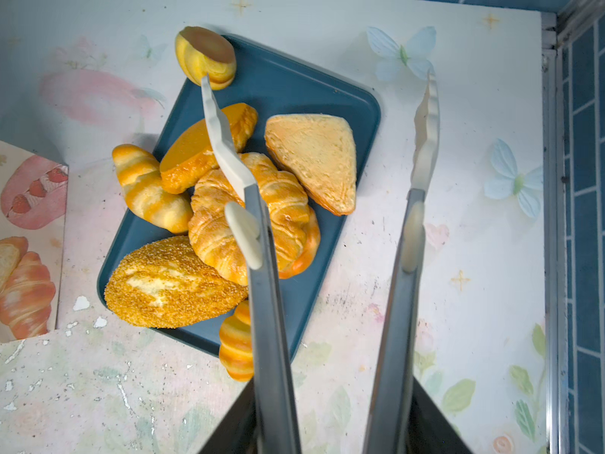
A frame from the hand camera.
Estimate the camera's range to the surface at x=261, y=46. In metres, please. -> 0.396 m
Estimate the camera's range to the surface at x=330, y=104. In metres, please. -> 0.372 m
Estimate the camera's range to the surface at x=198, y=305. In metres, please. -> 0.299 m
